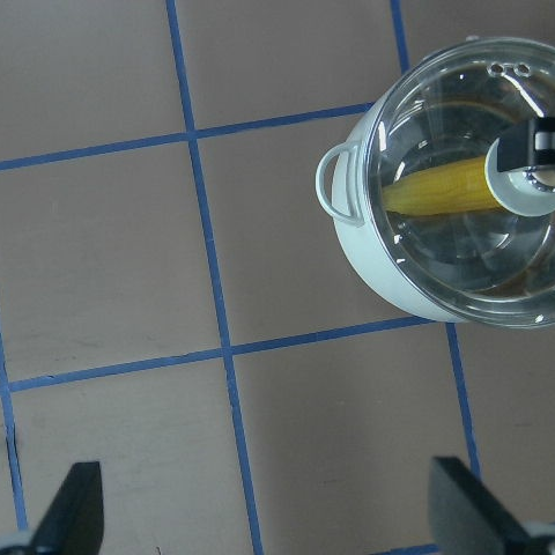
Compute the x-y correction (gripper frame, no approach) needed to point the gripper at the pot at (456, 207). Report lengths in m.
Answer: right 0.21 metres and up 0.09 metres
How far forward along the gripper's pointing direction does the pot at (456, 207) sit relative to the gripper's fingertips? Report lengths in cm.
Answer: about 35 centimetres
